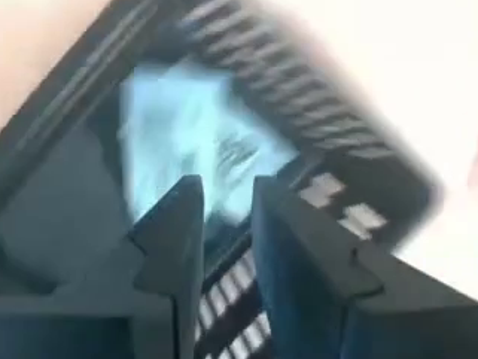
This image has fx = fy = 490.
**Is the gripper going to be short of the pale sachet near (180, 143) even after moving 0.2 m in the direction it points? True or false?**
false

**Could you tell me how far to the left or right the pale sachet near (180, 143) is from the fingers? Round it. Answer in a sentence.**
It comes to 0.01 m left.

